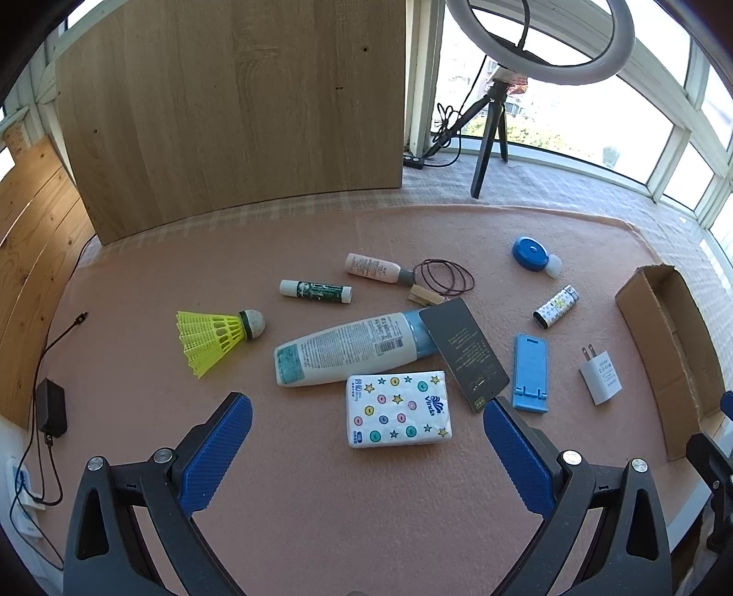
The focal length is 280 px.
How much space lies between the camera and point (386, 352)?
0.218m

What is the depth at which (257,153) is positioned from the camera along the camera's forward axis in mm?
313

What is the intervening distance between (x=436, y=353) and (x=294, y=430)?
138 millimetres

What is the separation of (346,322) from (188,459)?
205mm

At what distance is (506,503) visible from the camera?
0.171 meters

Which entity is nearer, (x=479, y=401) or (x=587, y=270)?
(x=479, y=401)

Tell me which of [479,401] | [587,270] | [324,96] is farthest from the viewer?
[587,270]

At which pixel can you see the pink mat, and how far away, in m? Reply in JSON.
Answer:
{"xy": [321, 504], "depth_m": 0.176}

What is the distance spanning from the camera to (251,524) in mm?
162

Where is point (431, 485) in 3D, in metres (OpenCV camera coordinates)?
(0.049, 0.132, 0.185)

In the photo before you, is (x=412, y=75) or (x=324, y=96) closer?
(x=324, y=96)

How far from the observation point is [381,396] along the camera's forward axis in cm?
19.7

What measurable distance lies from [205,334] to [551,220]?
48.1cm

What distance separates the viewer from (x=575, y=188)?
1.455 feet

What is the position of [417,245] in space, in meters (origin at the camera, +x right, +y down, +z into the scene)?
(0.056, -0.077, 0.316)

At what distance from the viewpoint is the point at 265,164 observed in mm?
326

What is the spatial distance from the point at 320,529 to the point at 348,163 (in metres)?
0.409

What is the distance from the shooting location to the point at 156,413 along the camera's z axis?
0.667ft
